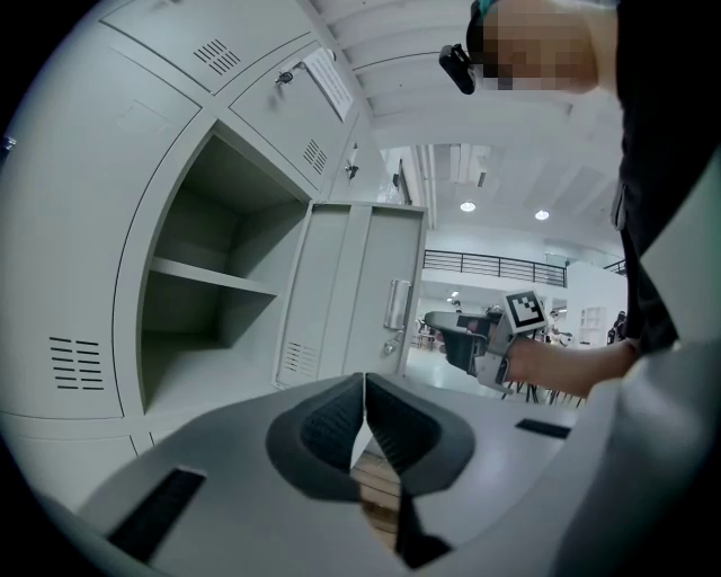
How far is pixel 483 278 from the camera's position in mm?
4958

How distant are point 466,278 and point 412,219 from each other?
6.09 meters

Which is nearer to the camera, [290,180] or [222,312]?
[290,180]

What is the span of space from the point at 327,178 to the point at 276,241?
209 millimetres

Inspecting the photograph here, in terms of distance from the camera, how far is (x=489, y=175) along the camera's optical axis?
3.42 m

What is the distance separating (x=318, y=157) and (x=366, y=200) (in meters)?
0.29

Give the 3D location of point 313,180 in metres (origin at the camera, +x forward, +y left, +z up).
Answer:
(0.345, 0.109, 0.247)

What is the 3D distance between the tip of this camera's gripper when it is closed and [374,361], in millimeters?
207

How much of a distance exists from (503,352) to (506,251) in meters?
6.63

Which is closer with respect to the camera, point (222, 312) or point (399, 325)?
point (399, 325)

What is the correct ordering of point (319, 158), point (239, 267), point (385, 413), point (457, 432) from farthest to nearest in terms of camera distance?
1. point (239, 267)
2. point (319, 158)
3. point (385, 413)
4. point (457, 432)

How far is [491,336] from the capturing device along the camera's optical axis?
222mm

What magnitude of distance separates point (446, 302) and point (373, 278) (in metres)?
6.57

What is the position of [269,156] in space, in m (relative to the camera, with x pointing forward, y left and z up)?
(0.236, 0.162, 0.236)

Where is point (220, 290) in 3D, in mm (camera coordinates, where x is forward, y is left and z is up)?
(487, 483, -6)

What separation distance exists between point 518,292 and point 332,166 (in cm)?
49.9

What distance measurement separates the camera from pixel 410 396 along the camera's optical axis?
0.08 meters

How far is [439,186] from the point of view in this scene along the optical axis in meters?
4.62

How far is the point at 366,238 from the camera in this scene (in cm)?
33.4

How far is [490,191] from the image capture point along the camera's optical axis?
3.93m

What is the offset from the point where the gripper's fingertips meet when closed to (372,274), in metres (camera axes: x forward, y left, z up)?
(0.218, -0.014, 0.081)

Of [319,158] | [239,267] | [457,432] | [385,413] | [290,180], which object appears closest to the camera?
[457,432]

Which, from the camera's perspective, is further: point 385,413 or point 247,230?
point 247,230

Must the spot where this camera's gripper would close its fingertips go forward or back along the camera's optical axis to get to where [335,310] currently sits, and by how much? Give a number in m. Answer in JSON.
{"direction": "forward", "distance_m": 0.218}

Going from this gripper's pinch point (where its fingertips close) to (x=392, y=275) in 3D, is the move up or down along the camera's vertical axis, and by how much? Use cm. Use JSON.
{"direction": "up", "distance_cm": 7.8}

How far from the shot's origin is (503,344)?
193 millimetres

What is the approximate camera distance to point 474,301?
533.6 centimetres
